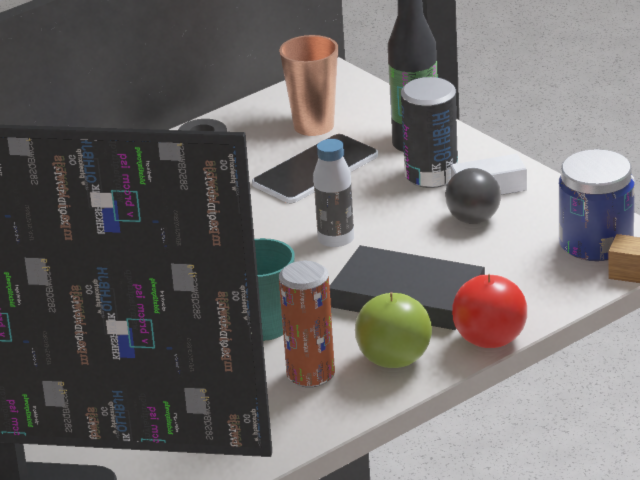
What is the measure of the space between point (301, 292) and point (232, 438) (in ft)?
0.834

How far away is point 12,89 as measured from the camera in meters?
3.007

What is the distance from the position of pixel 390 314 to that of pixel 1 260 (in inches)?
19.61

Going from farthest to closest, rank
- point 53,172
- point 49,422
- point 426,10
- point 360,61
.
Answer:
point 360,61 > point 426,10 > point 49,422 > point 53,172

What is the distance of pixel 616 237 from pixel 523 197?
19.2cm

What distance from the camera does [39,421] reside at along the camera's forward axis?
243.9cm

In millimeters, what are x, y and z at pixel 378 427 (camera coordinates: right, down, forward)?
(62, 198, 2619)

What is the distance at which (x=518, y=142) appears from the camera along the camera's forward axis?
4.574m

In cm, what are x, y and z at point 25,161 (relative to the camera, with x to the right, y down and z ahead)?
(-27.1, -7.2, 227.9)

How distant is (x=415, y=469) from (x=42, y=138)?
1.599 metres

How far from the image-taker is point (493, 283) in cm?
269.8

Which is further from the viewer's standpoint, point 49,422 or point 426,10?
point 426,10

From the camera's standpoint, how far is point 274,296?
2.729 metres

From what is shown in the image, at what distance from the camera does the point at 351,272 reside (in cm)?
282.7

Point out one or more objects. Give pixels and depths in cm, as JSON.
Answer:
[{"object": "ball", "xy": [473, 195], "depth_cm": 290.7}, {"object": "box", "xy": [402, 278], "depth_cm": 281.0}]

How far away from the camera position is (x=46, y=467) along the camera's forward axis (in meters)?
2.572

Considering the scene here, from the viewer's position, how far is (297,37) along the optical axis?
10.320ft

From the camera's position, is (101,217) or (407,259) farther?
(407,259)
